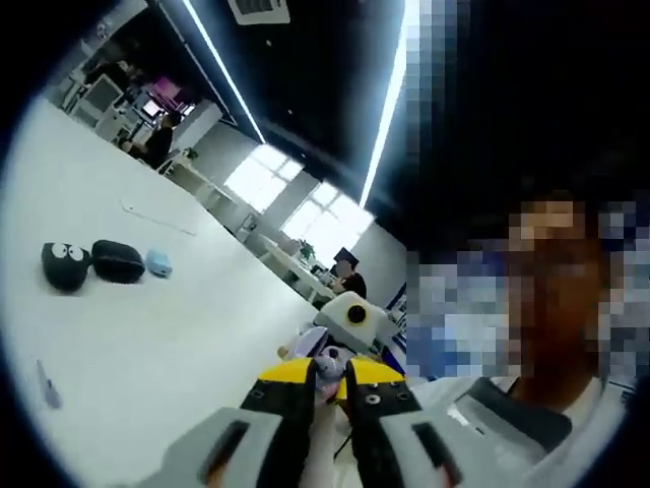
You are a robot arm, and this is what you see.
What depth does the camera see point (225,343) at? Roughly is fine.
Its depth is about 25 cm.
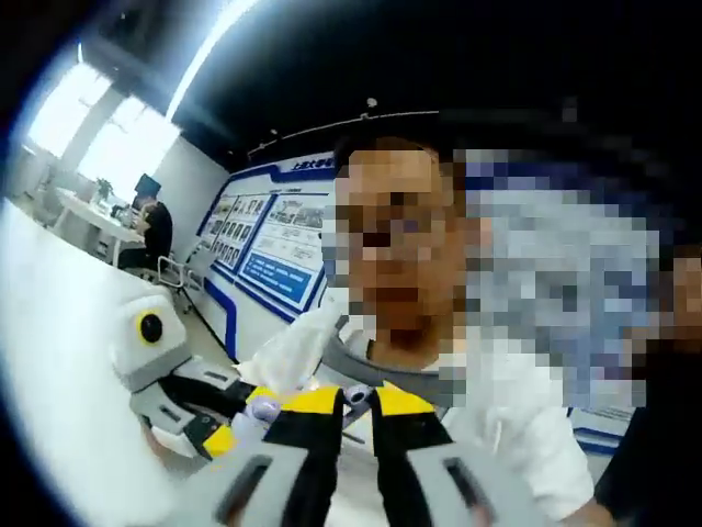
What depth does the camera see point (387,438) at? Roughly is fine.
Its depth is about 7 cm.
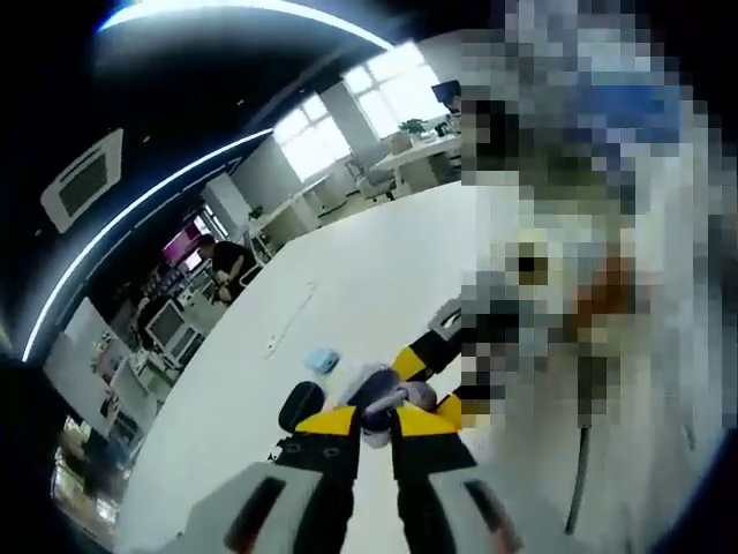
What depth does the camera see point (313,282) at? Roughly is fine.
Its depth is about 44 cm.
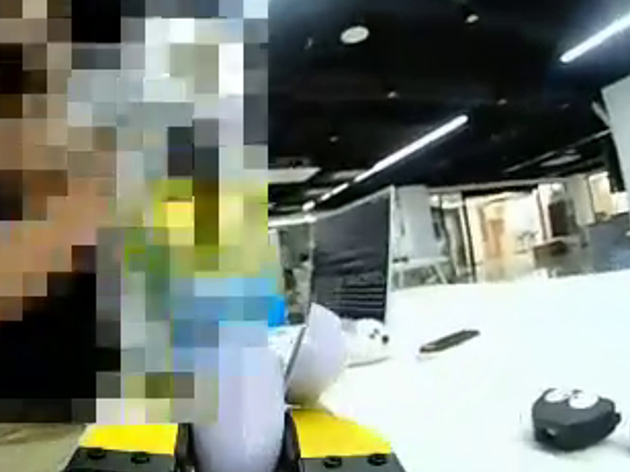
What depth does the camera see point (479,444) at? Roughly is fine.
Its depth is about 28 cm.
